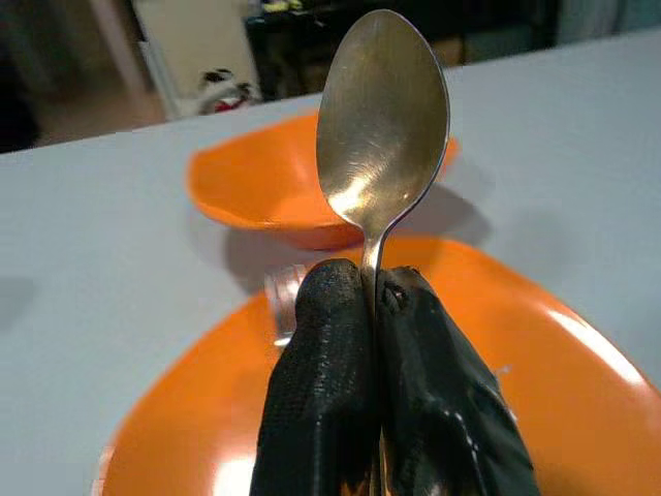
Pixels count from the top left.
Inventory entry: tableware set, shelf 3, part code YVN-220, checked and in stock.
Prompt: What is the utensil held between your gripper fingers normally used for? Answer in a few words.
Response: Eating or stirring food

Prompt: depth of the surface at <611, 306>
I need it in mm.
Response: 238 millimetres

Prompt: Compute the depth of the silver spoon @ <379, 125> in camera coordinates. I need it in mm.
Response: 121 millimetres

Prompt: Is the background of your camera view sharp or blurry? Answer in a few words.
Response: Blurry

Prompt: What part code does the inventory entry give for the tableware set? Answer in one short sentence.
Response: The part code for the tableware set is YVN-220.

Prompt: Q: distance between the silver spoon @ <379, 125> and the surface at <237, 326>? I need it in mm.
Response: 159 millimetres

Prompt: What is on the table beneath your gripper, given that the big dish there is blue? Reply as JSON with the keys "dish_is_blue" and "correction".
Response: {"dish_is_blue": false, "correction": "The big dish beneath the gripper is orange, not blue."}

